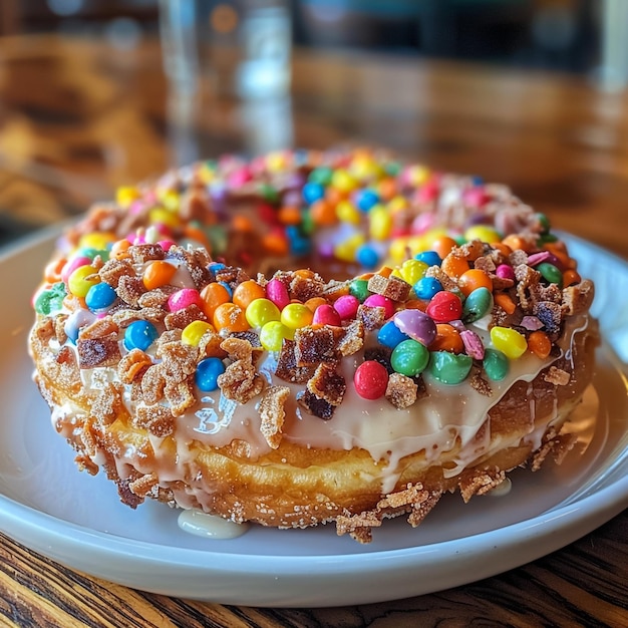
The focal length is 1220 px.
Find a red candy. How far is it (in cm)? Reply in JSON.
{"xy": [370, 380], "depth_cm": 20.6}
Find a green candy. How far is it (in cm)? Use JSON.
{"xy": [449, 367], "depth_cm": 20.8}
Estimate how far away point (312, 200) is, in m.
0.32
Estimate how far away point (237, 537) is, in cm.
21.5
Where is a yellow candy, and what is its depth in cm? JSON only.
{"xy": [483, 234], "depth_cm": 26.8}
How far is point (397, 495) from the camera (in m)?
0.21
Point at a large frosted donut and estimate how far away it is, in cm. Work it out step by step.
Pixel: (310, 339)
Opposite edges: (29, 343), (595, 335)
Size in pixels = sqrt((595 - 29)^2 + (343 - 335)^2) = 566 px
Physical size: about 10.2 cm
Depth = focal length * physical size / size in pixels = 1220 * 10.2 / 566 = 22.0 cm
